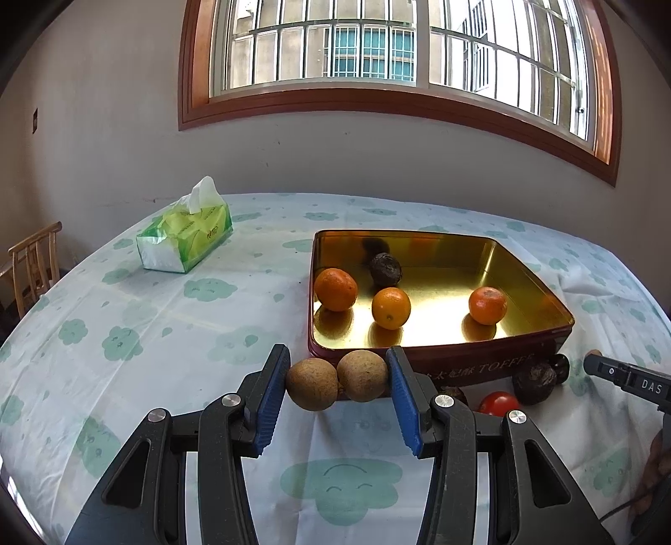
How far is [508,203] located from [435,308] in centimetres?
60.5

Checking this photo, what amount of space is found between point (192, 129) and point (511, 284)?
929mm

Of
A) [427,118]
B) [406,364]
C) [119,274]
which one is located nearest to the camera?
[406,364]

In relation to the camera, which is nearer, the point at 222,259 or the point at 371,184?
the point at 222,259

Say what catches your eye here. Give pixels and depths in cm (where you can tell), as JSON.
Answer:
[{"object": "dark red toffee tin", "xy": [482, 363], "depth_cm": 15.8}, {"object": "wooden chair", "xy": [36, 260]}, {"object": "red tomato", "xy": [498, 403], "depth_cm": 13.2}, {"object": "green tissue pack", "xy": [185, 239], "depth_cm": 28.3}]

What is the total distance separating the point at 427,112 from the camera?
532mm

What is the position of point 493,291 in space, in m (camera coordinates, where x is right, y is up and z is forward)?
(0.156, -0.007, 0.226)

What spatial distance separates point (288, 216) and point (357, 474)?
1.446 feet

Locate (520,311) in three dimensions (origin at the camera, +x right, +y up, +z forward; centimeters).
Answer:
(21.5, -3.2, 24.8)

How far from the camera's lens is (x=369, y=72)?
0.661 metres

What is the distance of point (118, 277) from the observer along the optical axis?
0.284 meters

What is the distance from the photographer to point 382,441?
0.141 metres

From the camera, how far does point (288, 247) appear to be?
36.0 centimetres

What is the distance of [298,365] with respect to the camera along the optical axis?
4.33 inches

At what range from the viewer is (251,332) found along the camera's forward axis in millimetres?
220

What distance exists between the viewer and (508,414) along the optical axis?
66 millimetres

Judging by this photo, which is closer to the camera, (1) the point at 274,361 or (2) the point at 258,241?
(1) the point at 274,361

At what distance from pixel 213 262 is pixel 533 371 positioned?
0.378 m
